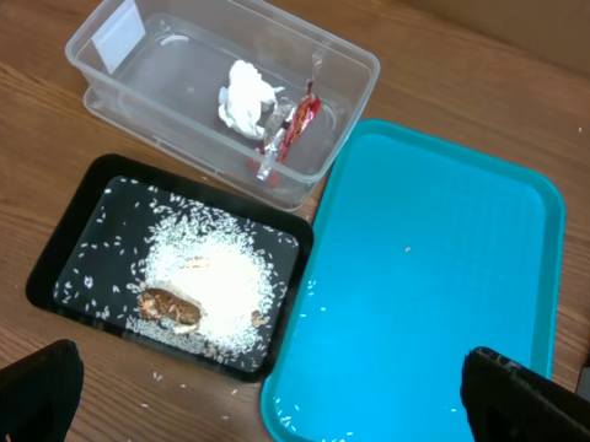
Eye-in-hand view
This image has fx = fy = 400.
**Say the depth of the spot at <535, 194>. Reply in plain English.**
The spot at <535, 194> sits about 54.8 cm away.

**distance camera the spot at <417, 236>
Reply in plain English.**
Around 50.5 cm.

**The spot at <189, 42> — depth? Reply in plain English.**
The camera is 54.5 cm from the spot at <189, 42>.

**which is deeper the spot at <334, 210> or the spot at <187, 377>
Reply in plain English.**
That would be the spot at <334, 210>.

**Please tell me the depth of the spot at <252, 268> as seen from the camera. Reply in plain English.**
45.9 cm, roughly.

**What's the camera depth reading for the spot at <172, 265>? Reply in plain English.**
Roughly 44.6 cm from the viewpoint.

